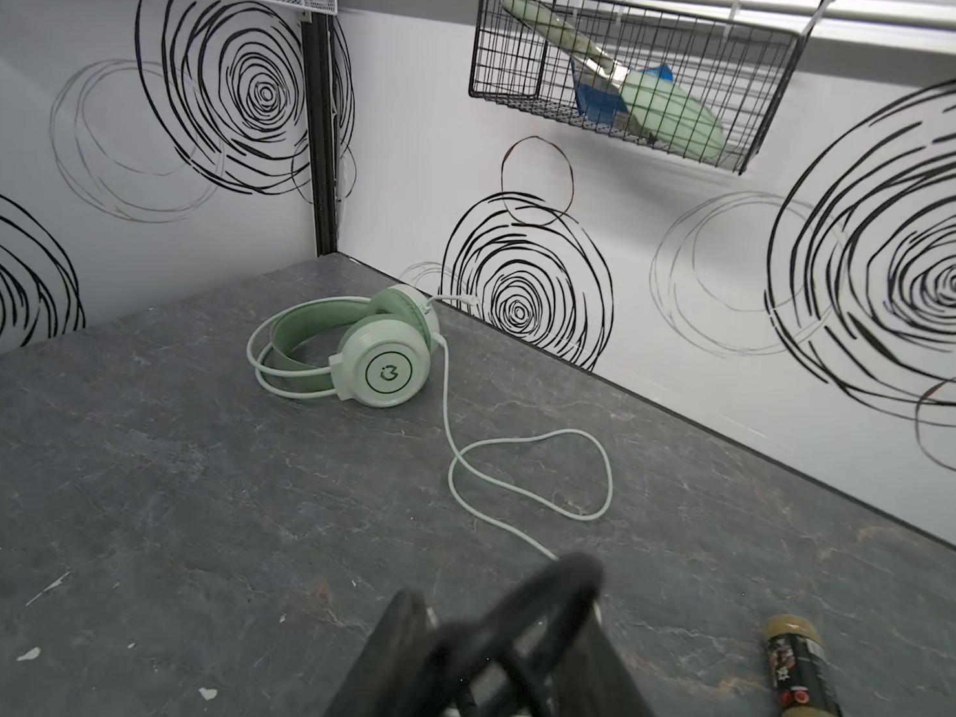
If a robot sorting these two by position mixed up its rule and ordered them left-to-right instead of right-to-left, which comes first, the mint-green headphones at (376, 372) or the small brown bottle at (811, 706)?

the mint-green headphones

In the picture, if the small brown bottle at (811, 706) slid a little to the right, would the sideways gap between the small brown bottle at (811, 706) and the mint-green headphones widen?

yes

Would the small brown bottle at (811, 706) take up more of the picture if it were relocated to the mint-green headphones's position?

no

